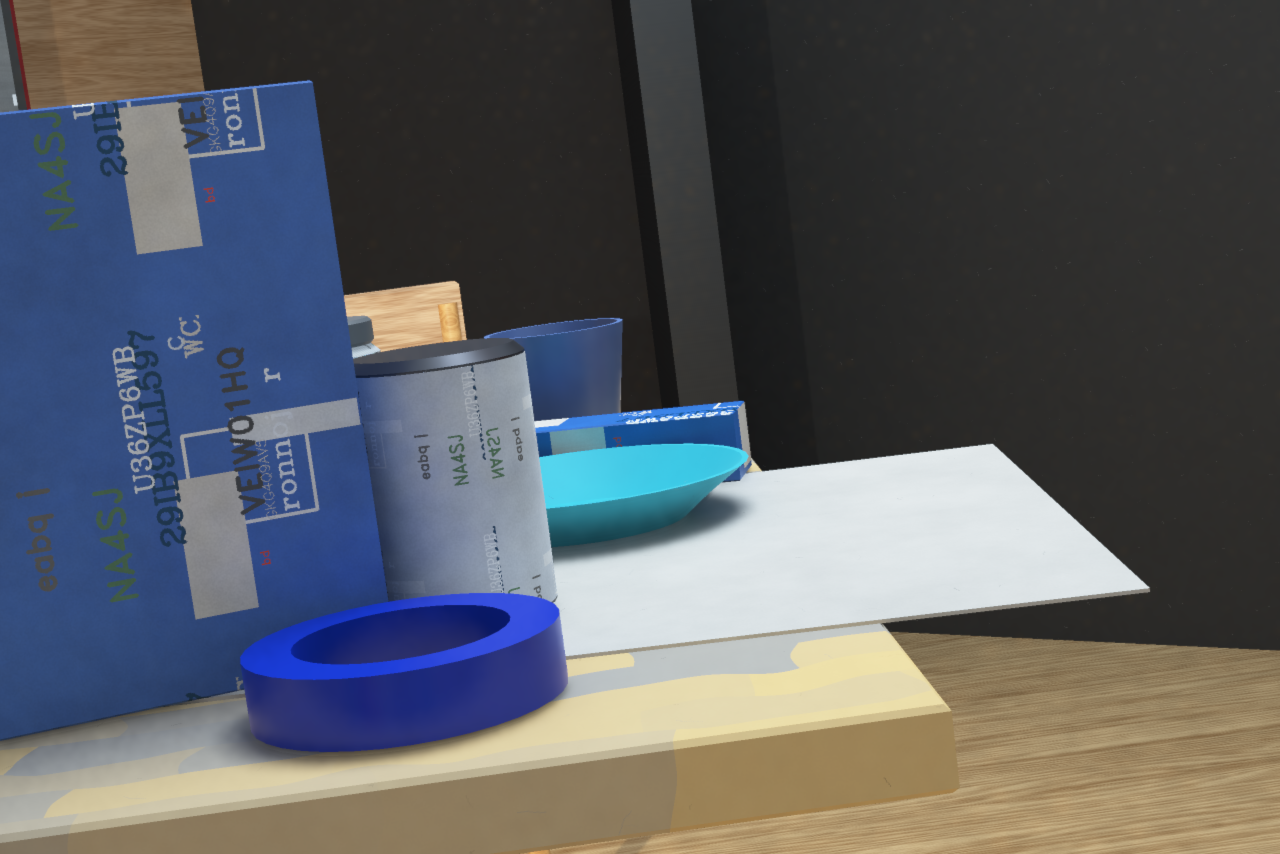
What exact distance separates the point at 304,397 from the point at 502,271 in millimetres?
3574

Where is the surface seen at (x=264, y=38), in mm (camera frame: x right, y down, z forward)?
(-889, -920, 4558)

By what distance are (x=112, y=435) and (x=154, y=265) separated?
6.2 cm

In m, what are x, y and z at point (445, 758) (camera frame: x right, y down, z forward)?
(-0.061, 0.103, 0.599)

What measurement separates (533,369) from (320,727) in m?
0.52

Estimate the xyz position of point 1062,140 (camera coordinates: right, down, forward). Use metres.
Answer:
(0.757, -0.513, 3.449)

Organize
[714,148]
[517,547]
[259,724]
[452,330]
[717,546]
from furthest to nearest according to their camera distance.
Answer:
[714,148] → [452,330] → [717,546] → [517,547] → [259,724]

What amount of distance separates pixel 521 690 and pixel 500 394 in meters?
0.15

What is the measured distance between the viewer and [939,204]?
11.855 feet

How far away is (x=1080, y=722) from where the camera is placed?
3.13m

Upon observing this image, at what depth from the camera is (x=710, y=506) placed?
96.2 cm

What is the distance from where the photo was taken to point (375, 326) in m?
2.75

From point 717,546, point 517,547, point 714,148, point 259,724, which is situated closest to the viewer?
point 259,724

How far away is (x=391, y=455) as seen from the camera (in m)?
0.74

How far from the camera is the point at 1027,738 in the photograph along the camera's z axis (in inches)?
121.45

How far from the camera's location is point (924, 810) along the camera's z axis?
9.247 feet

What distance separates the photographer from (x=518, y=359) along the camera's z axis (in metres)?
0.76

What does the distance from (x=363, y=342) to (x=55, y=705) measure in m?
0.43

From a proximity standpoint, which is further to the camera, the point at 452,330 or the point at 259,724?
the point at 452,330

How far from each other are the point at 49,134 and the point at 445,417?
176mm

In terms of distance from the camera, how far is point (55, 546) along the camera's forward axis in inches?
26.86

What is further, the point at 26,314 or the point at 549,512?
the point at 549,512

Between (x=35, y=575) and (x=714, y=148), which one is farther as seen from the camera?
(x=714, y=148)
